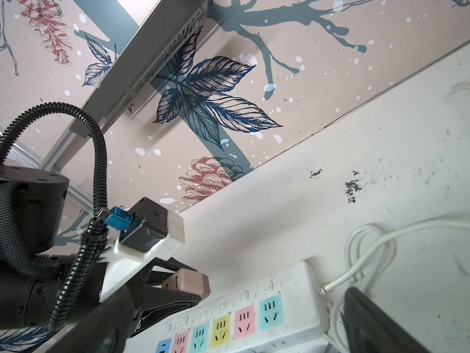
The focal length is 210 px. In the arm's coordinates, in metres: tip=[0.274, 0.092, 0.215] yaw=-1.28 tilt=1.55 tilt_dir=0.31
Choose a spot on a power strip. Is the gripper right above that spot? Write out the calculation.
Power strip: pixel (273, 314)
Where the gripper would land: below the image
Offset right in the image: about -0.075 m
Offset up in the image: about 0.099 m
Image right, in the arm's axes = (cos(yaw), sin(yaw)) = (cos(-1.28), sin(-1.28)) = (0.287, -0.958)
Image up, in the arm's axes = (-sin(yaw), cos(yaw)) = (0.958, 0.287)
Move = offset right * image right + offset up * image up = -0.075 * (0.287, -0.958) + 0.099 * (0.958, 0.287) = (0.073, 0.100) m
New position = tip + move = (0.274, 0.092) + (0.073, 0.100) = (0.347, 0.192) m
Distance to move = sqrt(0.073^2 + 0.100^2) = 0.124 m
Lined up (within 0.02 m)? 0.124 >= 0.02, so no
